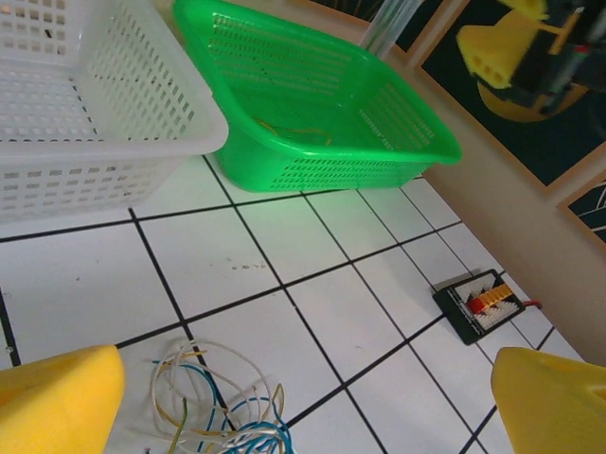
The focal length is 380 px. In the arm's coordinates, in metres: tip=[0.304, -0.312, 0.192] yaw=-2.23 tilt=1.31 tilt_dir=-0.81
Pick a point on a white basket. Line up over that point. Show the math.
White basket: pixel (96, 113)
Spot straight below the gripper: below the picture
Offset right in the picture ~ -0.140 m
Offset up in the picture ~ 0.294 m
Picture right, in the arm's axes = (cos(yaw), sin(yaw)) = (cos(-2.23), sin(-2.23)) = (-0.612, -0.790)
Picture up, in the arm's axes = (-sin(yaw), cos(yaw)) = (0.790, -0.612)
Move = offset right * picture right + offset up * picture up = -0.140 * (-0.612, -0.790) + 0.294 * (0.790, -0.612) = (0.318, -0.069) m
Target = tip + move = (0.304, -0.312) + (0.318, -0.069) = (0.622, -0.381) m
Length of the move = sqrt(0.318**2 + (-0.069)**2) = 0.325 m
Lined up before moving (within 0.02 m)? 0.325 >= 0.02, so no
